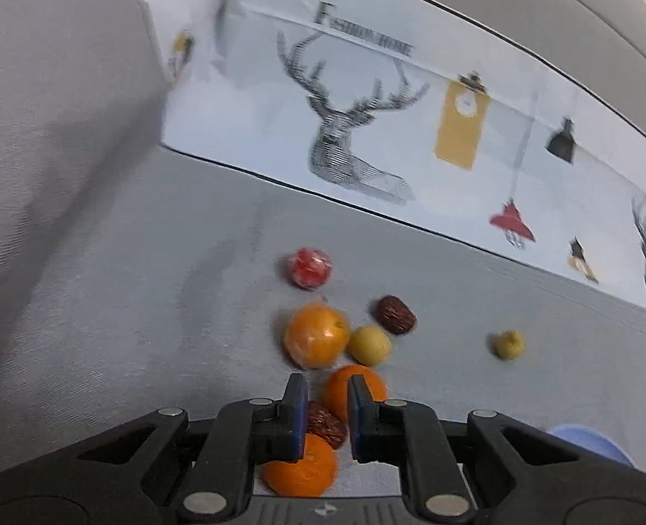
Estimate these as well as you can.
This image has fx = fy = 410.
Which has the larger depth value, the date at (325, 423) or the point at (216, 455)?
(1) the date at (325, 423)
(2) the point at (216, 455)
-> (1) the date at (325, 423)
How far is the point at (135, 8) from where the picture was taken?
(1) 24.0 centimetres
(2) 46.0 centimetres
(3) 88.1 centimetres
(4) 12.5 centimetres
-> (1) 24.0 centimetres
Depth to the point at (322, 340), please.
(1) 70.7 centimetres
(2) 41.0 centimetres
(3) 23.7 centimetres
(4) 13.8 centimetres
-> (3) 23.7 centimetres
